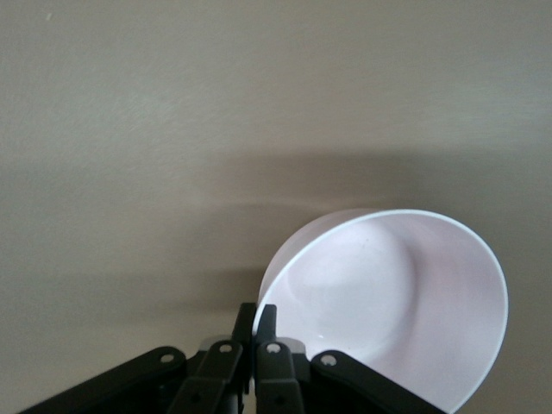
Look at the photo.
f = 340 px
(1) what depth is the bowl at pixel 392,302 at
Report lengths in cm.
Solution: 18.6
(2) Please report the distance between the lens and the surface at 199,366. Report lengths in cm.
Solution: 10.6
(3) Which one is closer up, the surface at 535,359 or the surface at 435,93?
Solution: surface at 435,93
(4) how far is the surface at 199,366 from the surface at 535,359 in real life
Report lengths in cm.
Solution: 26.6
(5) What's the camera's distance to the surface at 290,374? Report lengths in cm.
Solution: 10.0
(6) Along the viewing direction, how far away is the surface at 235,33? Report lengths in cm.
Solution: 19.9
